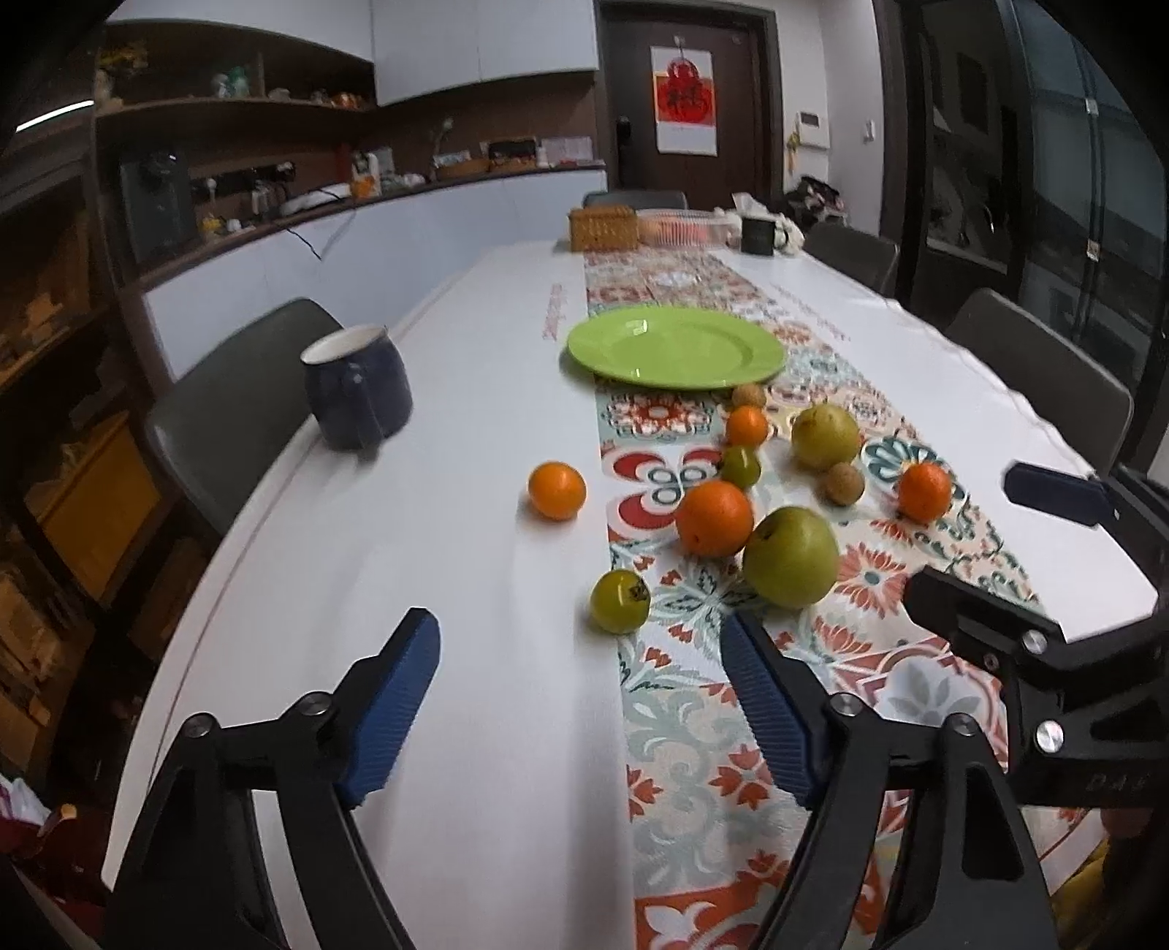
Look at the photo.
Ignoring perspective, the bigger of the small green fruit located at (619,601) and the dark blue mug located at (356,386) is the dark blue mug.
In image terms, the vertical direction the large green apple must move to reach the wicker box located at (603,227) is up.
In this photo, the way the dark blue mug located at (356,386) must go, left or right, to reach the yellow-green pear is right.
